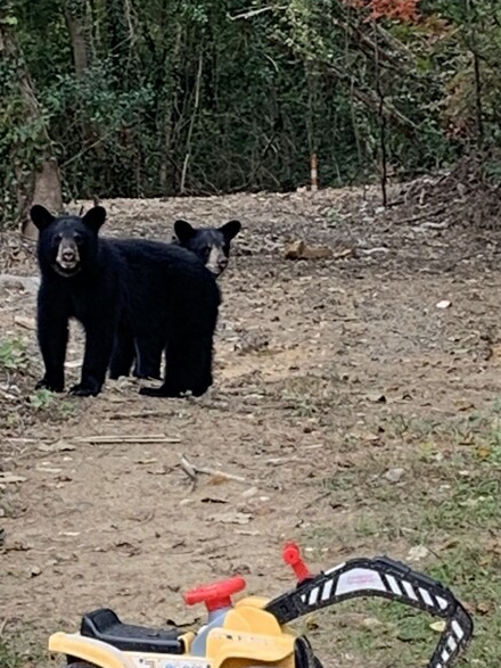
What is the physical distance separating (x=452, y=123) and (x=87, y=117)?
6.11m

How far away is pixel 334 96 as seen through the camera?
30412mm

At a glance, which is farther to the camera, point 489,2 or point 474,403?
point 489,2

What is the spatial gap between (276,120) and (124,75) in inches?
163

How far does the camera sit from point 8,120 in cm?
1779

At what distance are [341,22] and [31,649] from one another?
17.9m

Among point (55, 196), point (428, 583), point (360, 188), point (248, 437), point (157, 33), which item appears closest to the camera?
point (428, 583)

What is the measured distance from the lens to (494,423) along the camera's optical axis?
8.35m

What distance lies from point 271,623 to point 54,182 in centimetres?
1415

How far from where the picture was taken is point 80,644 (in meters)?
4.23

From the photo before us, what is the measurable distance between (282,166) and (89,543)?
86.9 ft

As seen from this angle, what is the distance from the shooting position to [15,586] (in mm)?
5903

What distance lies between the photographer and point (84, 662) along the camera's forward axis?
4280 millimetres

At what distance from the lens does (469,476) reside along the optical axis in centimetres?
724

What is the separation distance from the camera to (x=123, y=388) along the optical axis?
9540 millimetres

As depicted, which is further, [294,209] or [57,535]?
[294,209]

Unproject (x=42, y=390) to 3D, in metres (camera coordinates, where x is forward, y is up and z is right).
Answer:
(8.55, -0.29, -1.07)

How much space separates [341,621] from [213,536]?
3.07ft

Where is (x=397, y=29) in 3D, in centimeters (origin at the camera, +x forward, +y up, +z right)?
(2232, 408, 198)

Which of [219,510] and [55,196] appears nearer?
[219,510]

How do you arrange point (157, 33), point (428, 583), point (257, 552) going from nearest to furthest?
point (428, 583) < point (257, 552) < point (157, 33)

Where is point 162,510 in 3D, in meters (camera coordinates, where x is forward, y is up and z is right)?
(6.78, -0.73, -0.36)

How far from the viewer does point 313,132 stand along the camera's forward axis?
31220 millimetres
